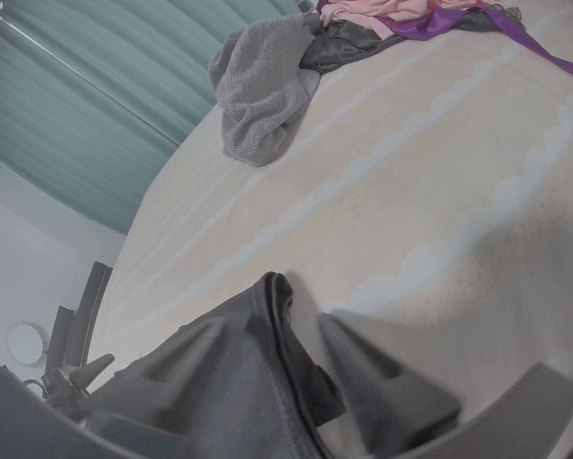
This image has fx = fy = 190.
Camera distance of the surface at 392,207? around 10.3 cm
Estimate the camera's range to the surface at 274,249. around 14.5 cm
How far back from the lens is the surface at 409,185? around 10.1 cm
